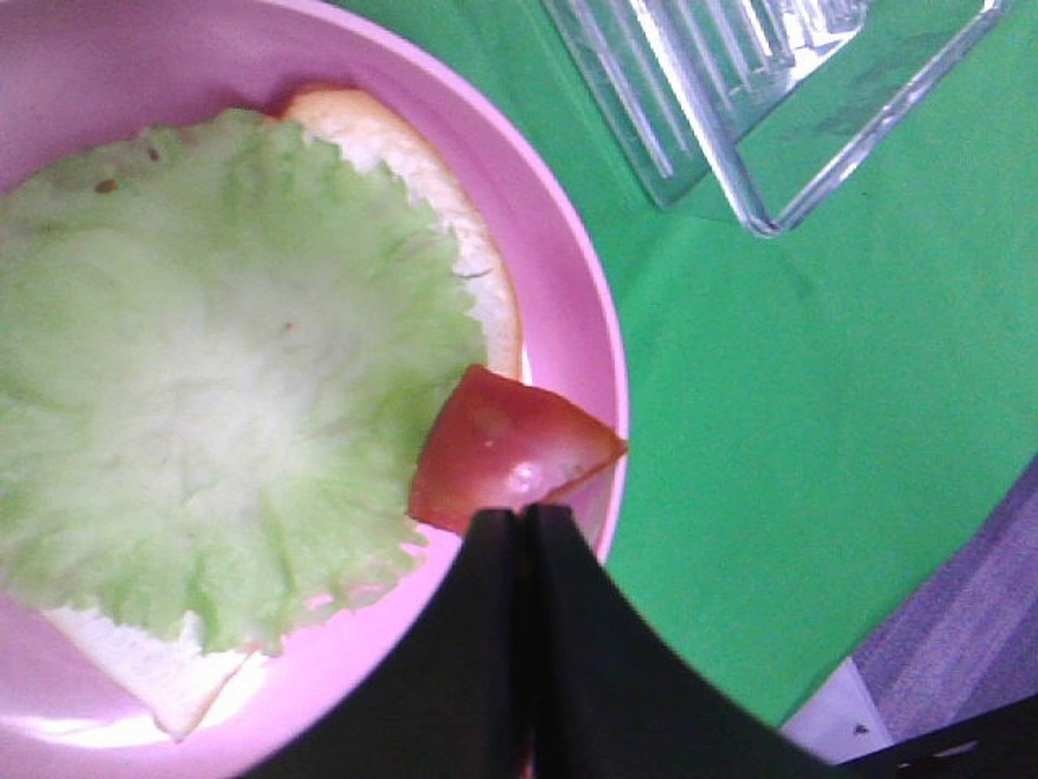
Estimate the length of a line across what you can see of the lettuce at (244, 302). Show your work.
True size ≈ 12.1 cm
Endpoints: (244, 111), (244, 651)
Size in the image = 651 - 111 = 540 px
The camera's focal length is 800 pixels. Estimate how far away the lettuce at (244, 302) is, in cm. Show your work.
Depth = focal length · true size / size in the image = 800 · 12.1 / 540 = 17.9 cm
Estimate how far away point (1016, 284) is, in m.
0.367
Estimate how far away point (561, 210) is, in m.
0.204
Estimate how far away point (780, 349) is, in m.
0.297
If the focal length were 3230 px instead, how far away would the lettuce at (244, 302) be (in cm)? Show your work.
Depth = focal length · true size / size in the image = 3230 · 12.1 / 540 = 72.4 cm
